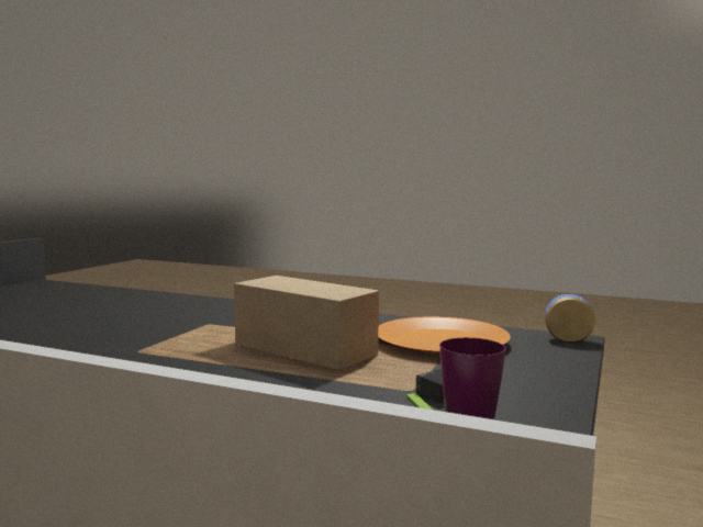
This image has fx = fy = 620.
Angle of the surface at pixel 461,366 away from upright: 5°
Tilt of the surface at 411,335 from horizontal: 1°
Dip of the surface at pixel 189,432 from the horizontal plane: 90°
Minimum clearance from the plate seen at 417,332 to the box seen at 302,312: 0.9 in
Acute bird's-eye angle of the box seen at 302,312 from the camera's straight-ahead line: 52°
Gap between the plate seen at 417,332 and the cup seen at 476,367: 8.1 in
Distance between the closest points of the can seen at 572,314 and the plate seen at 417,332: 2.8 in
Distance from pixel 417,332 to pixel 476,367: 18.0 in
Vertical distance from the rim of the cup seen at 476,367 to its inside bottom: 3.7 in
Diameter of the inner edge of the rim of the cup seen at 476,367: 3.0 in
